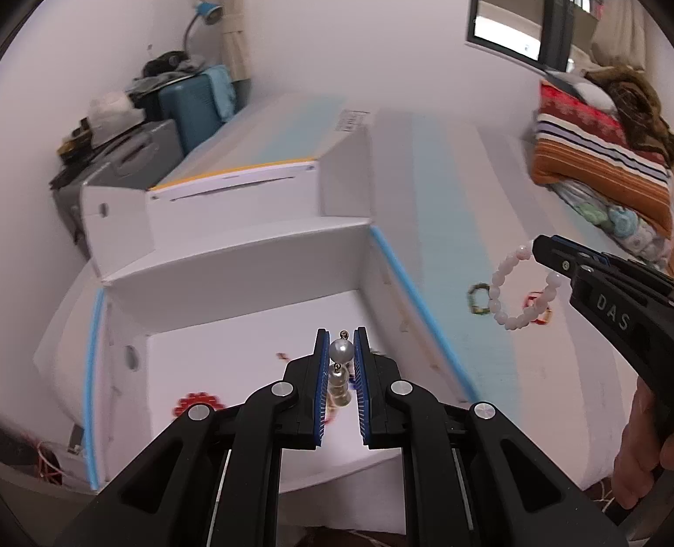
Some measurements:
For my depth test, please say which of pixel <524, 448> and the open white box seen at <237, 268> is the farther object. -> The open white box seen at <237, 268>
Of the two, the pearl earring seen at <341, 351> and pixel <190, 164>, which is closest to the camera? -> The pearl earring seen at <341, 351>
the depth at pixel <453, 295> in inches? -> 16 inches
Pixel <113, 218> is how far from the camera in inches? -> 11 inches
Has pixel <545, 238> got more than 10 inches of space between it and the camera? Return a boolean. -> False
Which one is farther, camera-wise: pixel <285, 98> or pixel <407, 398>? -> Pixel <285, 98>
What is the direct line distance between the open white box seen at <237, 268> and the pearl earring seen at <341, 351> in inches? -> 8 inches
